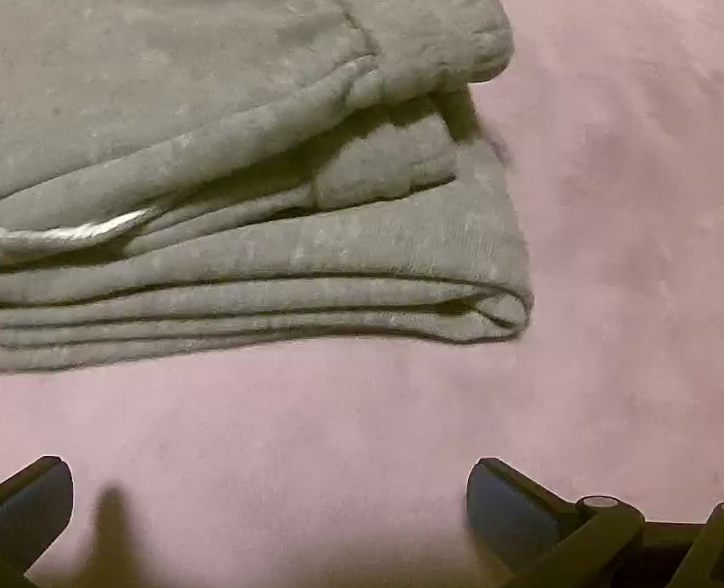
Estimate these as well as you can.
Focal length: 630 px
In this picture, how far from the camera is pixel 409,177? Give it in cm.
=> 23.2
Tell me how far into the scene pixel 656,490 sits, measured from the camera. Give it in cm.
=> 19.6
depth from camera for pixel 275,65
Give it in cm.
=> 22.0
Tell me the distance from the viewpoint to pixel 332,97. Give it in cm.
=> 20.1
